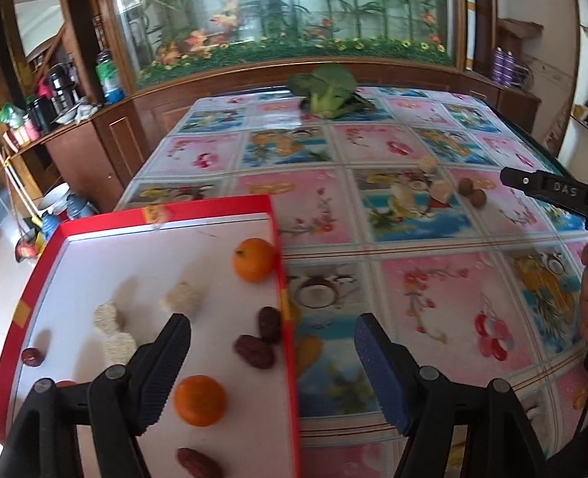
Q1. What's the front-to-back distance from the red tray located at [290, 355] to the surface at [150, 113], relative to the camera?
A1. 40.5 inches

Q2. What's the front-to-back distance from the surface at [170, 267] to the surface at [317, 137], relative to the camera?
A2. 7.1 inches

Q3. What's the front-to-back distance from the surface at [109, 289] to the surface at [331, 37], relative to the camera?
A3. 33.7 inches

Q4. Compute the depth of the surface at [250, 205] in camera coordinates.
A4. 10.4 inches

